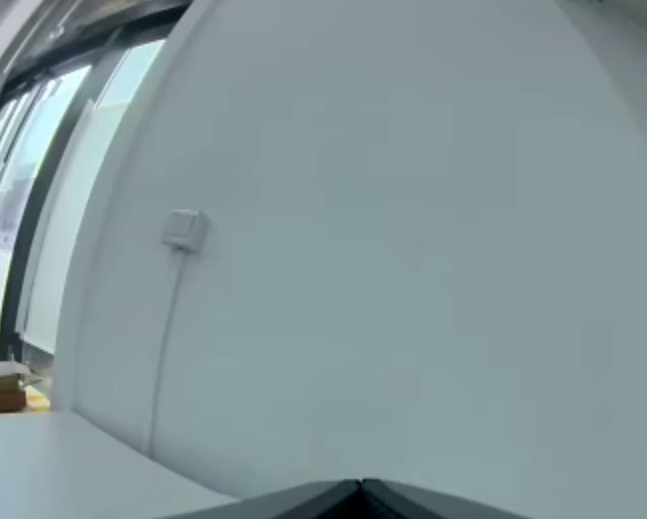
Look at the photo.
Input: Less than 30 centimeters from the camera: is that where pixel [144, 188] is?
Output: no
